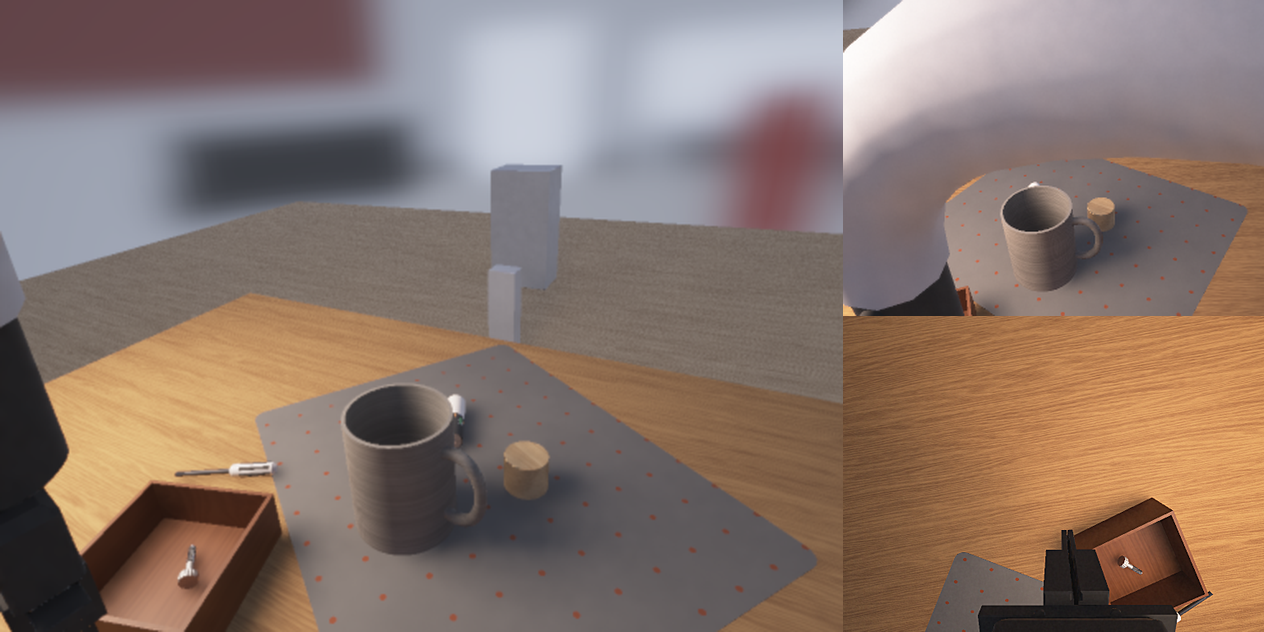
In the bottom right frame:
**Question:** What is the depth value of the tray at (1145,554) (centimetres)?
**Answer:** 25.8 centimetres

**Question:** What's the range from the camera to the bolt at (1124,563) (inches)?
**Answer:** 9.6 inches

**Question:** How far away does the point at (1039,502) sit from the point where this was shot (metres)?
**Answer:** 0.243 metres

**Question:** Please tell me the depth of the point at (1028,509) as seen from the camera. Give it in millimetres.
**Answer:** 245 millimetres

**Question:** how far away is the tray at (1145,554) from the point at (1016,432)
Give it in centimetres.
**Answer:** 23.3 centimetres

